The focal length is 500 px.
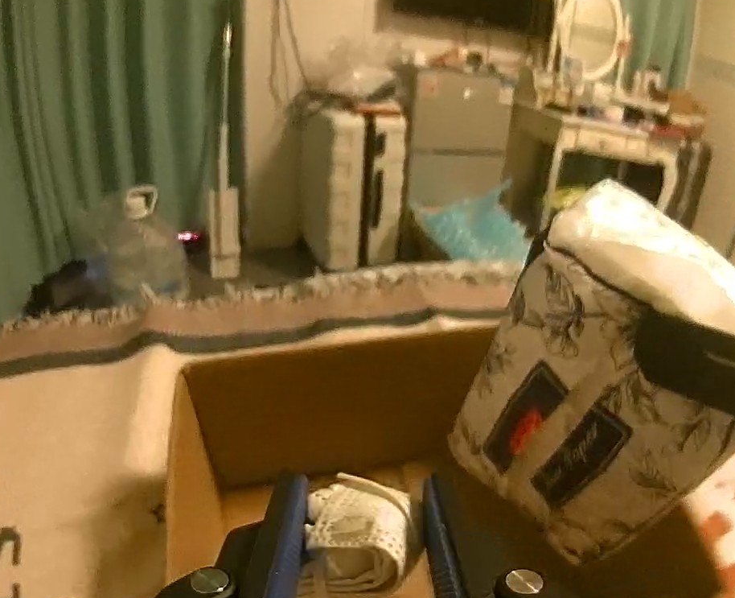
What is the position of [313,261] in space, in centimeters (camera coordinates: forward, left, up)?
(196.9, 21.5, 15.2)

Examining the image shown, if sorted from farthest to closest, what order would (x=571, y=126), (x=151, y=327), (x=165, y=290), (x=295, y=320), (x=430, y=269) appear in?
(x=571, y=126)
(x=165, y=290)
(x=430, y=269)
(x=295, y=320)
(x=151, y=327)

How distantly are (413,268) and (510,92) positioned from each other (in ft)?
4.72

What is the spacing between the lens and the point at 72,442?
28.9 cm

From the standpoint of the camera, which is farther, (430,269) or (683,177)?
(683,177)

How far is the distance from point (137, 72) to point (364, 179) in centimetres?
98.0

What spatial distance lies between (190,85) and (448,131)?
99.4 cm

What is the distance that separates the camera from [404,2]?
1.69 meters

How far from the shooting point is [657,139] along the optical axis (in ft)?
6.00

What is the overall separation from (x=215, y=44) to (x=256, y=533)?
2.00 metres

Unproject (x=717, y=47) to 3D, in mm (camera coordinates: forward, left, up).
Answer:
(1885, -1827, 1406)

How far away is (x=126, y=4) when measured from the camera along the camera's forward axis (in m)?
1.47

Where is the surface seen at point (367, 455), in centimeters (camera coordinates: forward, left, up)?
(29.7, 0.0, -9.7)

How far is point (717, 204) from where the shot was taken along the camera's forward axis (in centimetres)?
205.8

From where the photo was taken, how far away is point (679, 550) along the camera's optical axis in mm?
167

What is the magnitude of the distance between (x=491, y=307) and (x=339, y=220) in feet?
4.14

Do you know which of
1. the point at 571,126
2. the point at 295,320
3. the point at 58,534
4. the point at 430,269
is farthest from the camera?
the point at 571,126

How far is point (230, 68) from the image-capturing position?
1716 mm

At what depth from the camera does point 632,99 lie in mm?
1928

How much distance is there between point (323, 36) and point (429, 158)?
645mm

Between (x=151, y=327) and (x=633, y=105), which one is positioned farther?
(x=633, y=105)

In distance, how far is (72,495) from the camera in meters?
0.26

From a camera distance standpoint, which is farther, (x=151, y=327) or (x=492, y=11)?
(x=492, y=11)
